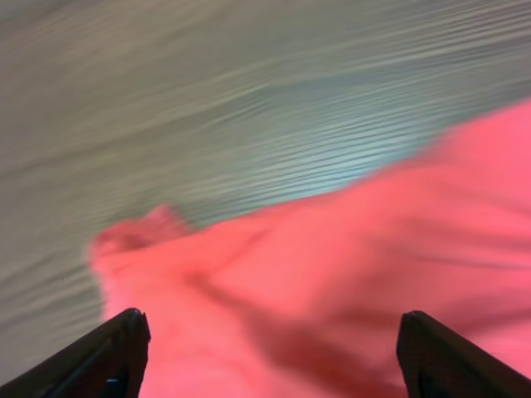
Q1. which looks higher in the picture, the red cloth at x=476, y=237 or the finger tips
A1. In the picture, the red cloth at x=476, y=237 appears higher than the finger tips.

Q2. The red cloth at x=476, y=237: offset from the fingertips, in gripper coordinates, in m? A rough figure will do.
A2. Move the gripper 0.14 meters right, 0.05 meters down and 0.14 meters forward.

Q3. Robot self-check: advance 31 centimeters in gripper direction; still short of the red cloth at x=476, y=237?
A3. No.

